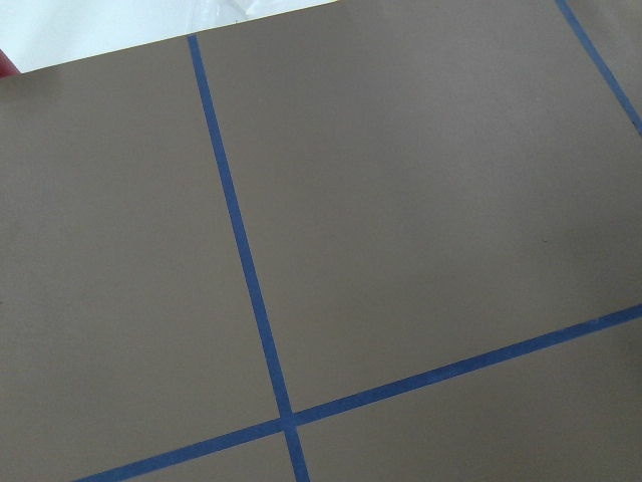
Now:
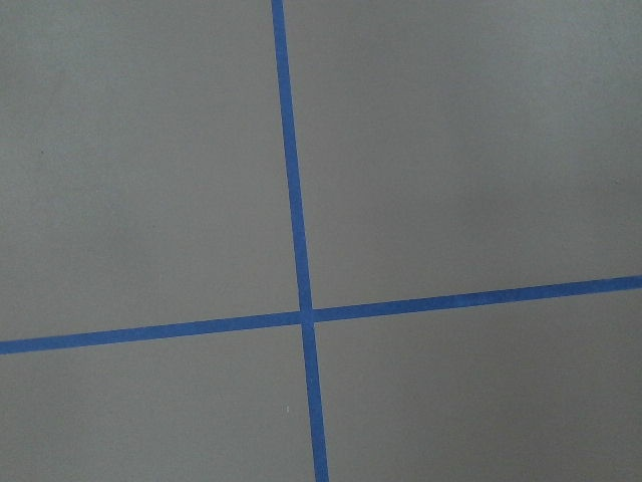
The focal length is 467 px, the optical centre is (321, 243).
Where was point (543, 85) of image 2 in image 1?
[461, 168]
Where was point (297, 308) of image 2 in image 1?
[277, 415]
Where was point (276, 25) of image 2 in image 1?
[216, 151]
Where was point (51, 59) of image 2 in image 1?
[3, 212]
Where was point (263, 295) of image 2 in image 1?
[241, 408]
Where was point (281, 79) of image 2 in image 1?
[228, 198]
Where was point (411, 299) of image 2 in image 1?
[386, 384]
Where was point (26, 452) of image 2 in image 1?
out of view
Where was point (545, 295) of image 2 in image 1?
[508, 356]
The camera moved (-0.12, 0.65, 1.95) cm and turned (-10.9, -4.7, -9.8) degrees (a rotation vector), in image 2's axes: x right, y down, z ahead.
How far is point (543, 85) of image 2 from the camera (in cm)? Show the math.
In image 1: (461, 168)
Lens distortion: small
With the camera's turn undone = (461, 168) rotated by (10.9, 4.7, 9.8) degrees = (531, 100)
Shift in y = 100 - 85 = 15 px
Pixels from centre = 100 - 243 = -143 px
Depth = (focal length * move down - pixels from centre * move ahead) / shift = (467 * 0.65 - (-143) * 1.95) / 15 = (303.55 - (-278.85)) / 15 = 582.4 / 15 = 38.8 cm
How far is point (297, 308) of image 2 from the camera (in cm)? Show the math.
In image 1: (277, 415)
Lens distortion: small
With the camera's turn undone = (277, 415) rotated by (10.9, 4.7, 9.8) degrees = (297, 313)
Shift in y = 313 - 308 = 5 px, too small to triangulate
Depth by eye ~ 36.4 cm
